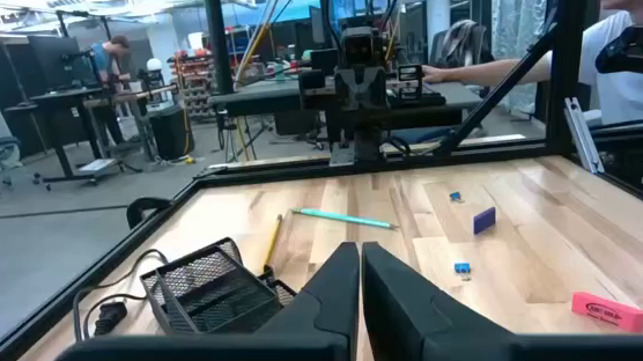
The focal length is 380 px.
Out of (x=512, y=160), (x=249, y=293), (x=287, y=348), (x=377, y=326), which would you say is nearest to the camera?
(x=287, y=348)

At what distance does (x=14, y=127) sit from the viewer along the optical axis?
3.522m

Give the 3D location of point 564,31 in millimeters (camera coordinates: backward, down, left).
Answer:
(-575, -229, -375)

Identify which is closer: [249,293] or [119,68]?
[249,293]

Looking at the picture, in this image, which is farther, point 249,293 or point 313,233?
point 313,233

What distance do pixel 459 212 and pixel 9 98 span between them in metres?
4.321

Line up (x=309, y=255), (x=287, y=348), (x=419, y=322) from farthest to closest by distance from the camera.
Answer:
1. (x=309, y=255)
2. (x=419, y=322)
3. (x=287, y=348)

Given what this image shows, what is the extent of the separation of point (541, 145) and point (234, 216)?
473 mm

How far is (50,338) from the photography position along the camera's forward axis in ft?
1.096

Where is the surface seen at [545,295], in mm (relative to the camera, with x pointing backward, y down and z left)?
(-281, 88, -172)

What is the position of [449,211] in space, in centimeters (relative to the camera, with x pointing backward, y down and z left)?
(-41.9, 3.5, -14.4)

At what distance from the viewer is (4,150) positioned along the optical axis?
137.13 inches

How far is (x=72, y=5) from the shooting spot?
353.0 cm

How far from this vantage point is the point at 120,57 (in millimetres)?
3453

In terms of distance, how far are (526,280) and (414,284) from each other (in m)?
0.274

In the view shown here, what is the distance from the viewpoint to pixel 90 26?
11.834 feet

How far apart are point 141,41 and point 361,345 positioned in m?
4.210

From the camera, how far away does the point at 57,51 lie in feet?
10.759

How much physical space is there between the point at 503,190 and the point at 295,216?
0.255 meters

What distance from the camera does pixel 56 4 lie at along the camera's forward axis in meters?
3.487

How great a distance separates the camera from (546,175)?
1.543 ft

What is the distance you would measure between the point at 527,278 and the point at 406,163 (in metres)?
0.299

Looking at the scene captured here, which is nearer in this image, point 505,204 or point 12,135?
point 505,204
